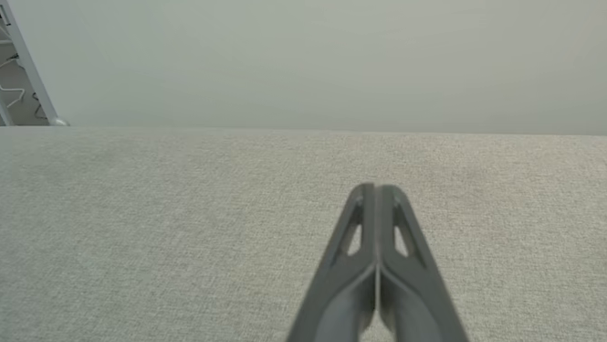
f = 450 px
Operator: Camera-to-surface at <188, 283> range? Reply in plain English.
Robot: Close to 30.5 cm.
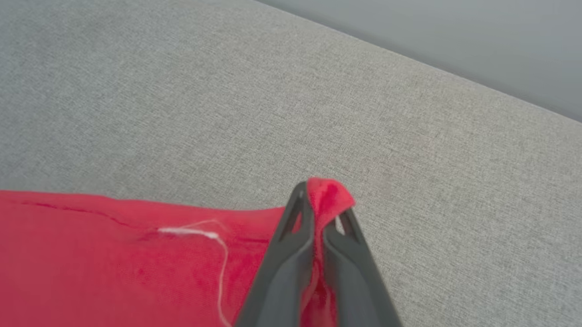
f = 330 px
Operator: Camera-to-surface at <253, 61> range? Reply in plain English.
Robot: Close to 29.2 cm.
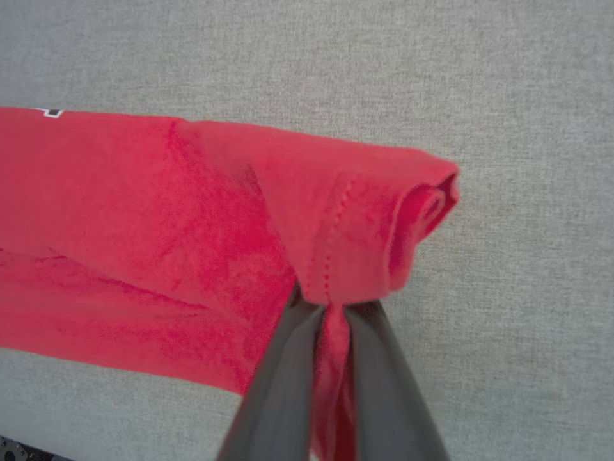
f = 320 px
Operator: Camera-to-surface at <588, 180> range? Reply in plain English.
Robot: Close to 13.4 cm.
